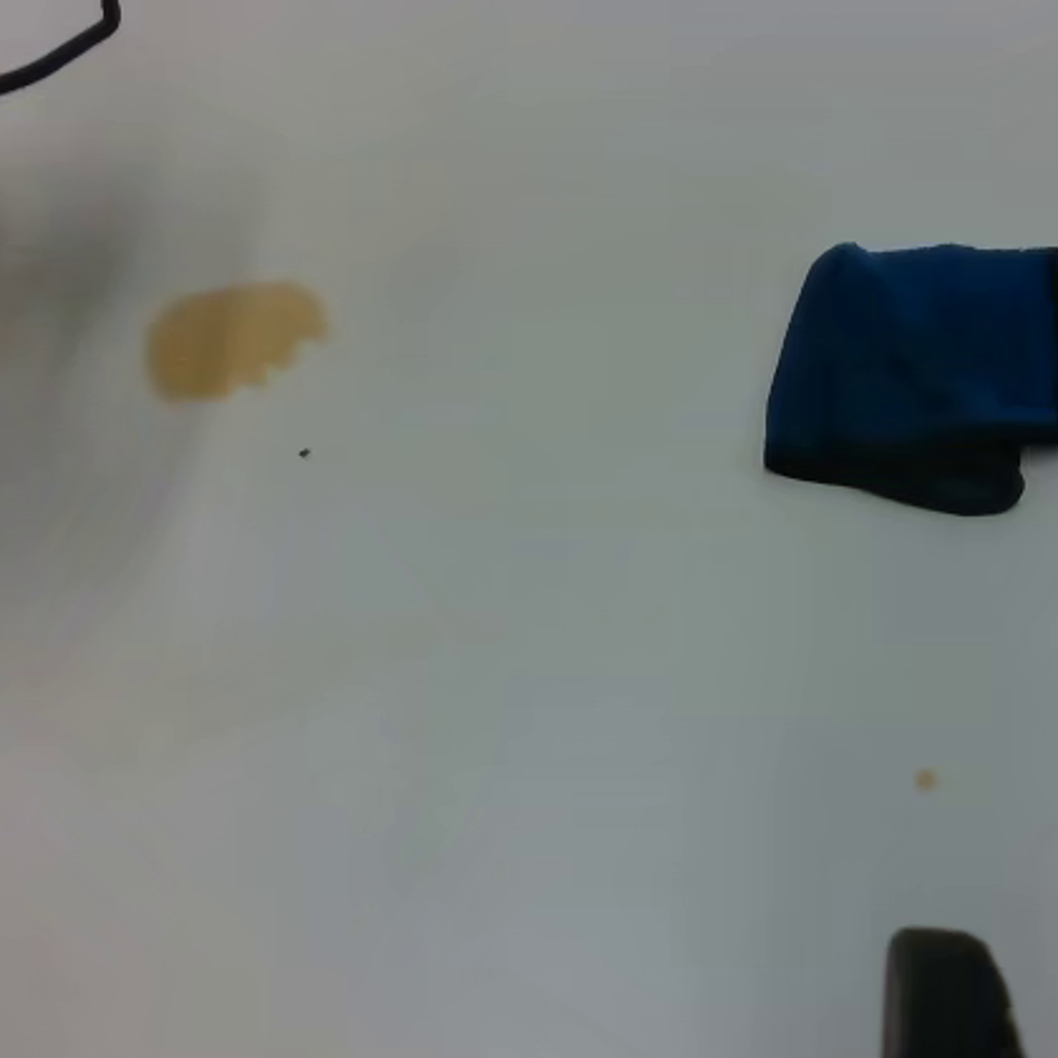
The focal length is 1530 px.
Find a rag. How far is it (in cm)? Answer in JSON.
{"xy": [923, 374], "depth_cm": 60.0}
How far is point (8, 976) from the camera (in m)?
0.479
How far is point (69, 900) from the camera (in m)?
0.492
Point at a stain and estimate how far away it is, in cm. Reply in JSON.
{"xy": [233, 338], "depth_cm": 62.3}
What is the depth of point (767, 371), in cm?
61.5
